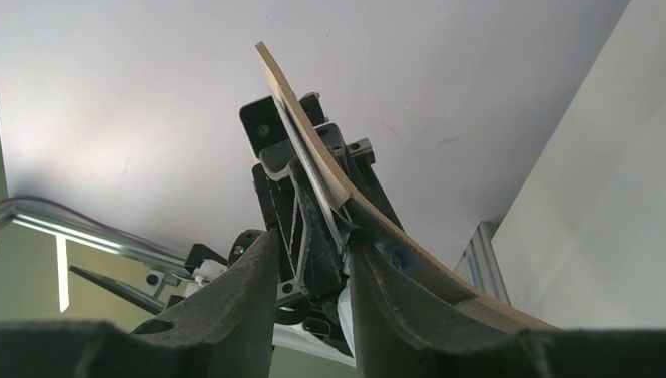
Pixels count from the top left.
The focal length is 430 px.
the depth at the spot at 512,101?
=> 672 mm
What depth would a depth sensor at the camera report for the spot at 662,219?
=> 378 mm
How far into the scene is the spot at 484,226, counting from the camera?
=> 768 mm
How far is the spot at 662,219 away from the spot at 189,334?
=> 436 mm
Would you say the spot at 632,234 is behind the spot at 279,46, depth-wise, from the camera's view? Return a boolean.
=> false
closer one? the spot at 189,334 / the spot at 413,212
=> the spot at 189,334
